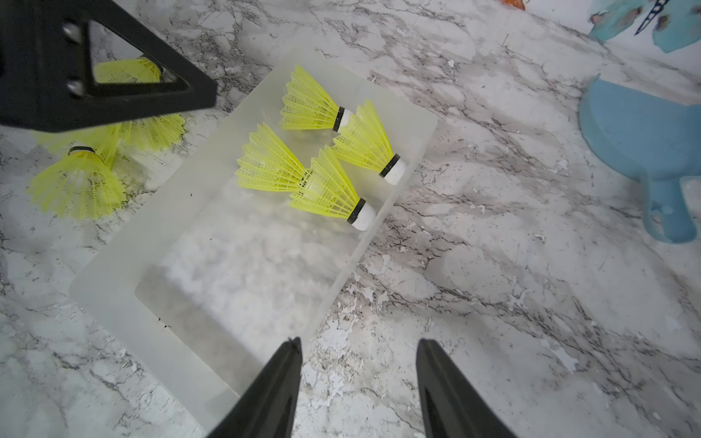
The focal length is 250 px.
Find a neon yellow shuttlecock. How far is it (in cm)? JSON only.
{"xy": [325, 195], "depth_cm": 21.4}
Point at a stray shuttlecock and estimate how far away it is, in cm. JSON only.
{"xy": [361, 145], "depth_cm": 23.3}
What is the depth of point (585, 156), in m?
0.28
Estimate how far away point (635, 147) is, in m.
0.26
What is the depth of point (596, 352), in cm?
21.5
